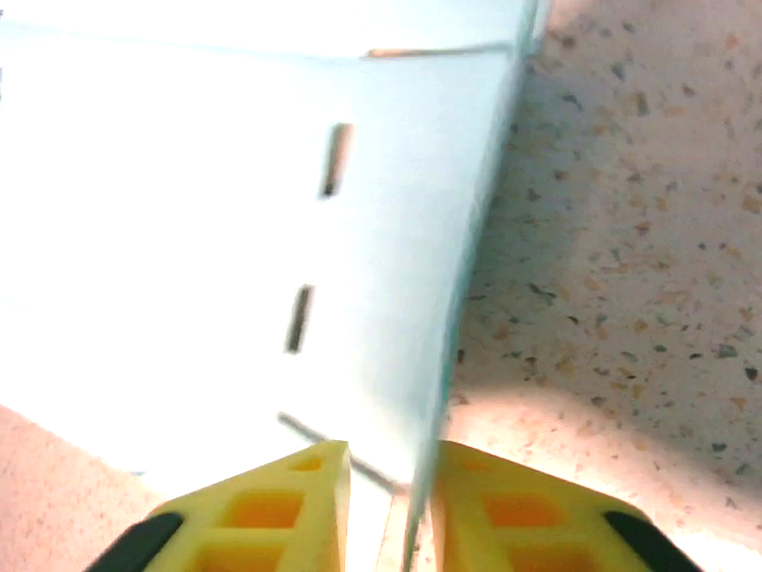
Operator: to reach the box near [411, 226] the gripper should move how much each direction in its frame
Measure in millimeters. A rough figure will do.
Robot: right by 6 mm; up by 35 mm; forward by 44 mm
